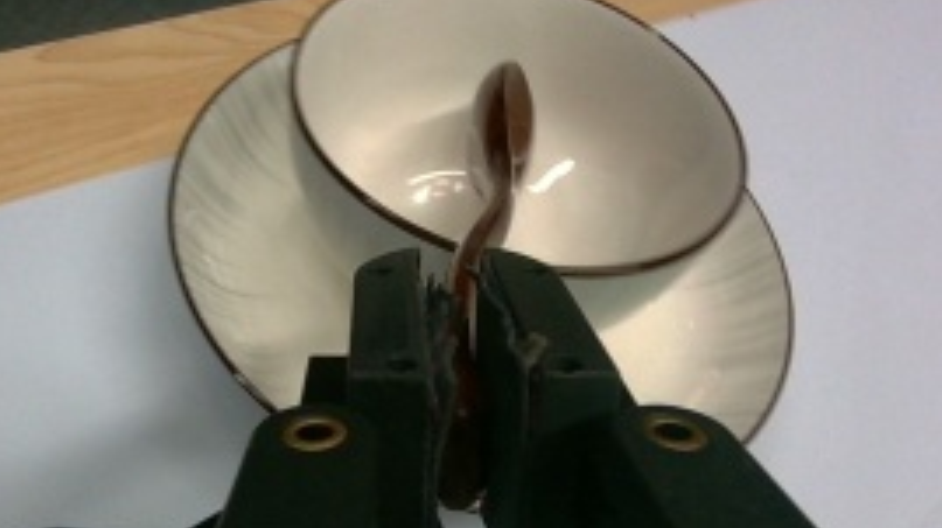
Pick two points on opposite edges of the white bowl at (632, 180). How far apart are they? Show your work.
Actual span ≈ 11.2 cm
Edges: (294, 65), (744, 171)
Apparent span = √((744 − 294)² + (171 − 65)²) = 462 px
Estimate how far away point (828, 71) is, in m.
0.360
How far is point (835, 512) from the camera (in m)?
0.218
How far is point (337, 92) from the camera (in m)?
0.204
